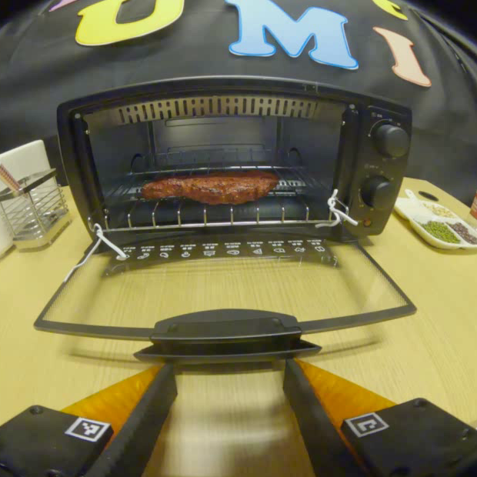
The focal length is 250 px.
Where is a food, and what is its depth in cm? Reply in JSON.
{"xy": [211, 186], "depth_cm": 22.2}
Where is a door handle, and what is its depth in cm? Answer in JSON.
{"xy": [226, 332], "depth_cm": 13.8}
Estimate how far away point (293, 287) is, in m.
0.23
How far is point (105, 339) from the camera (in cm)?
18.5
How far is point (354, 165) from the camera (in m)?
0.21
